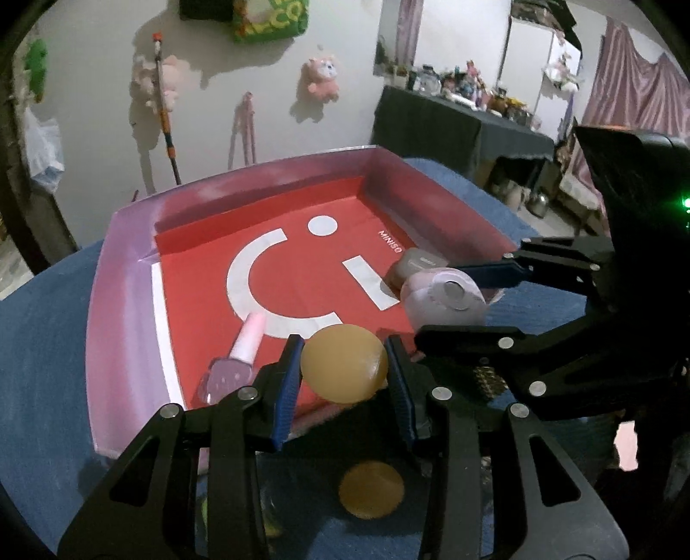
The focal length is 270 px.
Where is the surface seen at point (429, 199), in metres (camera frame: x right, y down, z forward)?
(0.093, -0.081, 0.267)

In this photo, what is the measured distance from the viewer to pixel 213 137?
3.322 ft

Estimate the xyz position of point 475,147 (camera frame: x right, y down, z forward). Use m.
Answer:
(0.573, -0.553, 0.951)

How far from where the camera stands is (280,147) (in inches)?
48.73

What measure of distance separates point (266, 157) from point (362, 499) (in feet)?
4.607

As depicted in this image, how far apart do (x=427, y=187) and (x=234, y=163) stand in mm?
1194

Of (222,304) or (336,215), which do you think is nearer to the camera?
(222,304)

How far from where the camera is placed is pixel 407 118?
1206 millimetres

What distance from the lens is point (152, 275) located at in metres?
0.221

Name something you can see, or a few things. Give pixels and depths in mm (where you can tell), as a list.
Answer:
- pink cap (239, 357): 160 mm
- shallow pink box (125, 275): 185 mm
- blue cloth (39, 344)

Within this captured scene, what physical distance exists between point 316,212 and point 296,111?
3.738 ft

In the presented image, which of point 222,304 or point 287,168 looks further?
point 287,168

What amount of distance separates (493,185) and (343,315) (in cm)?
221.3

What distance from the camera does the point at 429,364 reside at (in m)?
0.188

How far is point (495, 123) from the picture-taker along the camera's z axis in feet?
3.054

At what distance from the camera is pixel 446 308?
0.130 m

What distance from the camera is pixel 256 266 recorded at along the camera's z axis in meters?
0.243

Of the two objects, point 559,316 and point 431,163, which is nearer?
point 559,316
